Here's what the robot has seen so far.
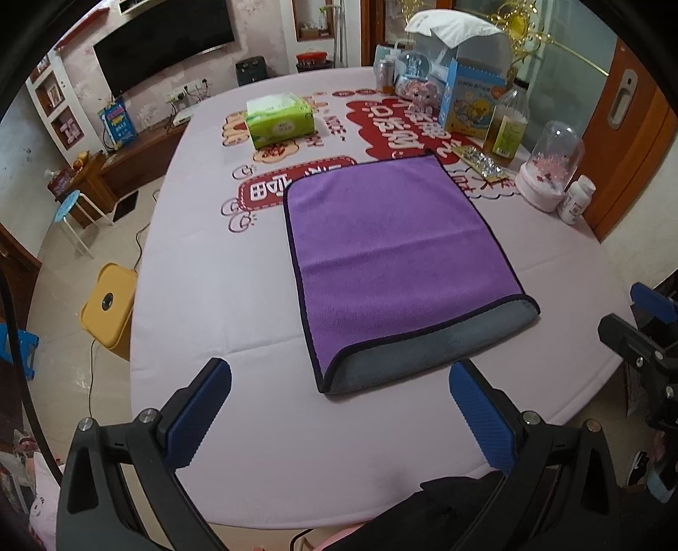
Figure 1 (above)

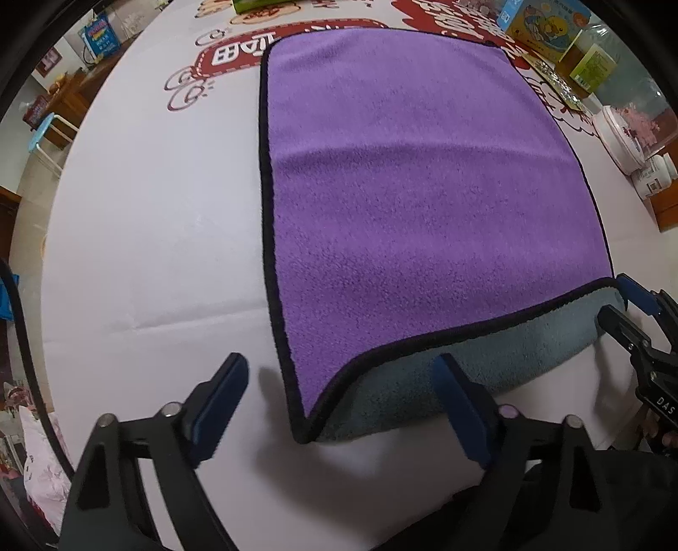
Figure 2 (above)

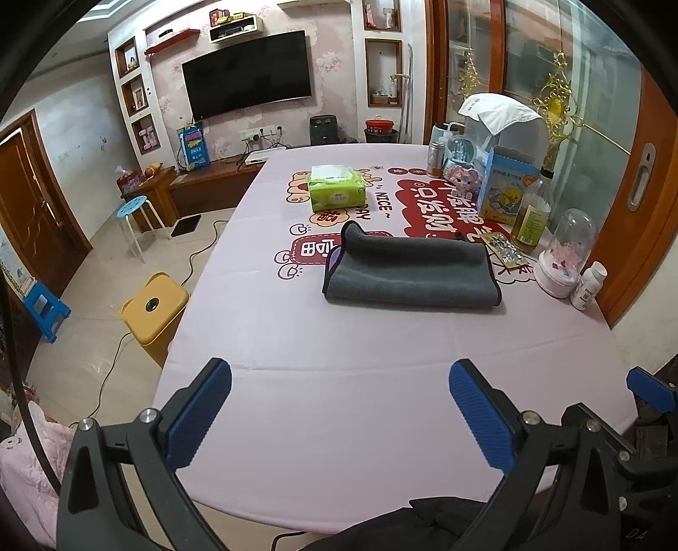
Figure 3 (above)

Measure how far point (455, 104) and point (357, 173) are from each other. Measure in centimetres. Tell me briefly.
About 128.9 cm, straight-line.
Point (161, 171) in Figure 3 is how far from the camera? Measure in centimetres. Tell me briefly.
That's 191.3 cm.
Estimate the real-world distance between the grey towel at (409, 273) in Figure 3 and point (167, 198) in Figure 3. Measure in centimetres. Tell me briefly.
240.8 cm
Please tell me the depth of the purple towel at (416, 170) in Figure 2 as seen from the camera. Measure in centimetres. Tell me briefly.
I'd estimate 14.1 cm.
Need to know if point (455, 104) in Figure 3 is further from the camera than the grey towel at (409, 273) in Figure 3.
Yes
